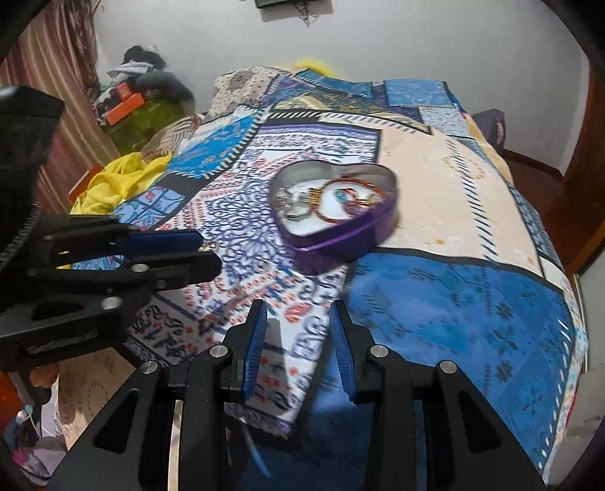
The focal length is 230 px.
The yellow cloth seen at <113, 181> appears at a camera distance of 0.489 m.
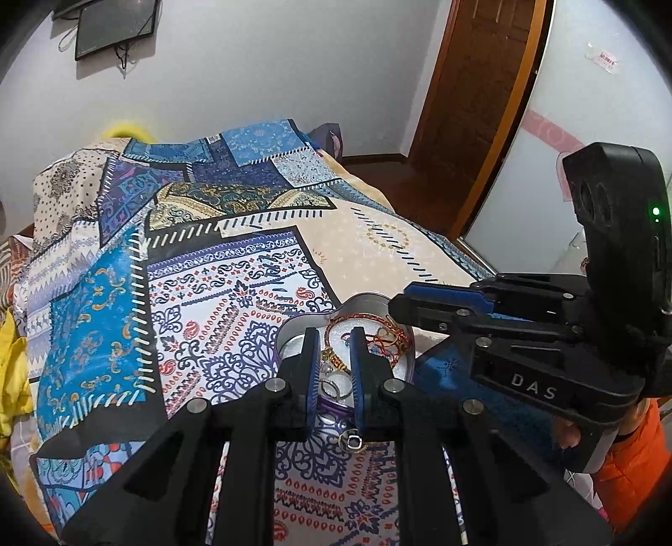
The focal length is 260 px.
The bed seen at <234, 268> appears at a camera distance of 0.238 m.
